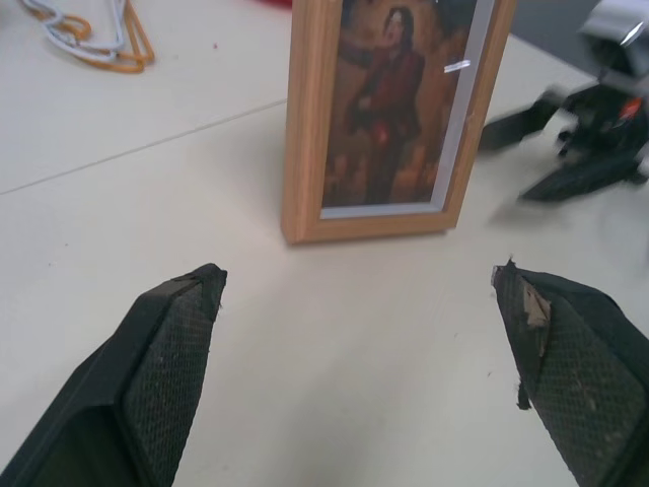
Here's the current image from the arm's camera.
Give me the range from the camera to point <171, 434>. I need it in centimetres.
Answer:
7.1 cm
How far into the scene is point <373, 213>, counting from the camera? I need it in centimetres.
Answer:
24.0 cm
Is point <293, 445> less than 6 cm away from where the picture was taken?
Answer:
No
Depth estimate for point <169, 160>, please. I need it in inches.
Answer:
9.6 in
